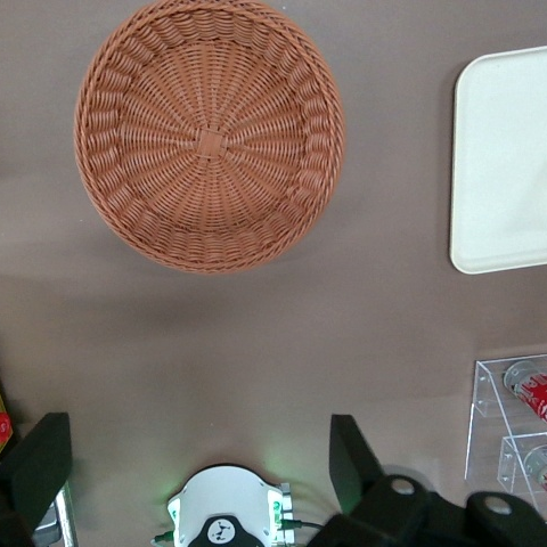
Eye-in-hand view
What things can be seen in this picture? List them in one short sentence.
There is a round woven basket, a white tray, a clear rack holding items with red and white labels, a white and black device with green lights, a red and yellow item at the left edge, and black gripper jaws.
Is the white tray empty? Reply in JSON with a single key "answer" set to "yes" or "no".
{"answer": "yes"}
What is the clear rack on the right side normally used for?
Holding and organizing items such as cans or bottles
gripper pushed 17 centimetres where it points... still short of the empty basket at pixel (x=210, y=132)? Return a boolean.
true
